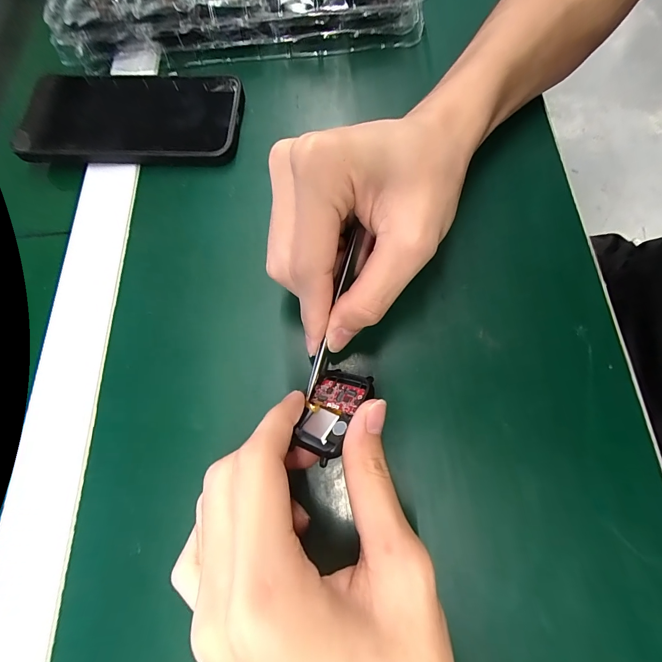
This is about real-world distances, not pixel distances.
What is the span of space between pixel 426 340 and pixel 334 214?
0.307 feet

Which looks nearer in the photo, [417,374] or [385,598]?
[385,598]

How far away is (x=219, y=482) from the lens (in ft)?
0.463

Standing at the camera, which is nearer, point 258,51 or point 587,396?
point 587,396

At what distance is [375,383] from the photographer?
0.193 m

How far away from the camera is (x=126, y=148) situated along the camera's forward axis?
243 mm

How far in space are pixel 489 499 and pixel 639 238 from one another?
1.186 m

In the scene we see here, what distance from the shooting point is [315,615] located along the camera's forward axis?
103 mm

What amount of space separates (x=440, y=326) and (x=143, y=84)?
295mm

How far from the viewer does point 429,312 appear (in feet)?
0.666

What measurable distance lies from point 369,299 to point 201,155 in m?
0.170

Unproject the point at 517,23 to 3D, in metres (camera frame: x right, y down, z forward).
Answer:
(0.109, -0.181, 0.196)

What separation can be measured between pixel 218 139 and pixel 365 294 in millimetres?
170

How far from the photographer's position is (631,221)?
98.0 cm

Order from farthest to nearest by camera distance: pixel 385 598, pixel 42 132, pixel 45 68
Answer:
pixel 45 68 > pixel 42 132 > pixel 385 598

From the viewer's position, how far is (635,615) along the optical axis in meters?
0.153

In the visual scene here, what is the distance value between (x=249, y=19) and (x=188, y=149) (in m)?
0.117

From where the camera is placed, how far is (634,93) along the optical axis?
1.100 meters

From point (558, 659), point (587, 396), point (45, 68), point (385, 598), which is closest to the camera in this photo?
point (385, 598)

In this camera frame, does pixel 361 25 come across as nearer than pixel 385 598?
No

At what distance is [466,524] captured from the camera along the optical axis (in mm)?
167

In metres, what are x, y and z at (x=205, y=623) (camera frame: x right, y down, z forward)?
(-0.040, 0.093, 0.109)

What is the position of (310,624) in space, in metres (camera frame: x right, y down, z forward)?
(-0.006, 0.086, 0.101)
